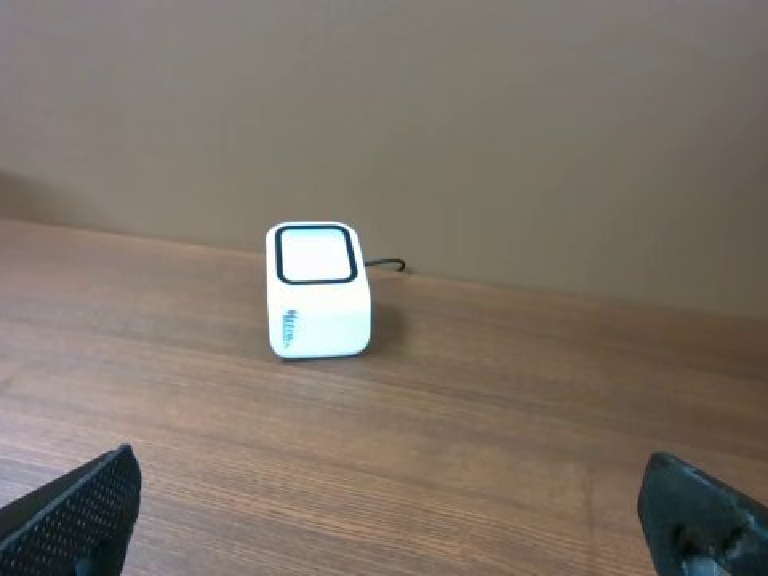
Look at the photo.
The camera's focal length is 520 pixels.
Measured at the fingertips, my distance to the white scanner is 361 millimeters.
